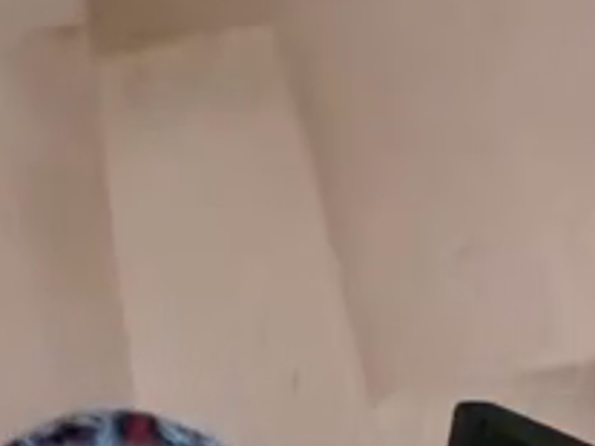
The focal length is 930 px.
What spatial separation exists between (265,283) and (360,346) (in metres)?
0.02

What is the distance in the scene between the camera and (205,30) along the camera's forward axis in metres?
0.23

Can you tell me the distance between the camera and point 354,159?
0.21 meters

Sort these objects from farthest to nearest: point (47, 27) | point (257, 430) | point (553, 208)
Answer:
point (47, 27) → point (553, 208) → point (257, 430)

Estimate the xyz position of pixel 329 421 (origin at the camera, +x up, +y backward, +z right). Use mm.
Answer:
(-39, -187, 6)

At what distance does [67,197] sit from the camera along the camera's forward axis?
213 mm

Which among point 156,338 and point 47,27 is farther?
point 47,27

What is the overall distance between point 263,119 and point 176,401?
7.0cm

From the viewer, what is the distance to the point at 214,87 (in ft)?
0.74

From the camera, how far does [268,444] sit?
184 millimetres

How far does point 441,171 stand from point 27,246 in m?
0.09

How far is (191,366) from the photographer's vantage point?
19.2 centimetres

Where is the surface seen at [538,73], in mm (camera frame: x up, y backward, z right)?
(33, -225, 51)

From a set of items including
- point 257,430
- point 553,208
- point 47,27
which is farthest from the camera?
point 47,27

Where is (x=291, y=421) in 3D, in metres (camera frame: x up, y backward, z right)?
(-0.039, -0.187, -0.002)

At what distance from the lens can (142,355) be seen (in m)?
0.19

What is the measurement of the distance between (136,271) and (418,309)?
59 mm

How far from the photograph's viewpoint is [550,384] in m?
0.19

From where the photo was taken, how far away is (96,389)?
0.623ft

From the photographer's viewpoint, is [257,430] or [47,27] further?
[47,27]

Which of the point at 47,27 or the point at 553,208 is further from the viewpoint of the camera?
the point at 47,27

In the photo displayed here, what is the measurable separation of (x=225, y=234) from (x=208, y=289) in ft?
0.04

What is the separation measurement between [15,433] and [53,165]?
66mm
